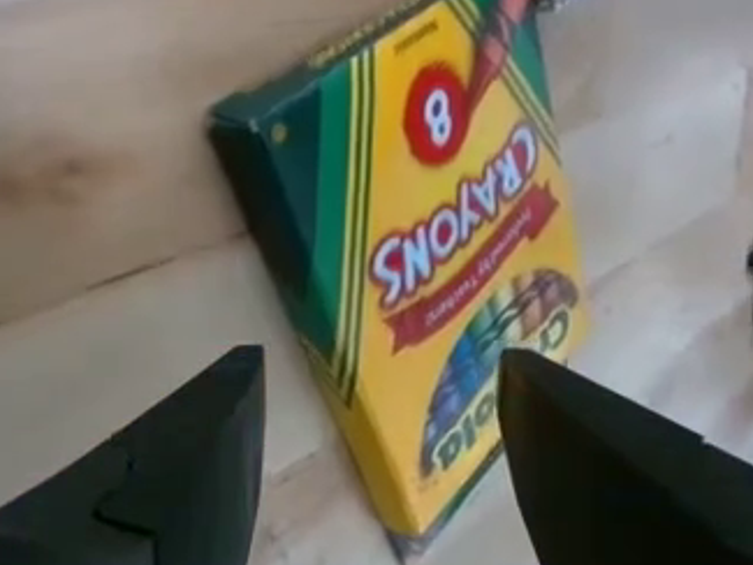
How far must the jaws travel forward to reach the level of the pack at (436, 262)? 1.2 inches more.
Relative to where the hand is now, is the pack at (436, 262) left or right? Right.
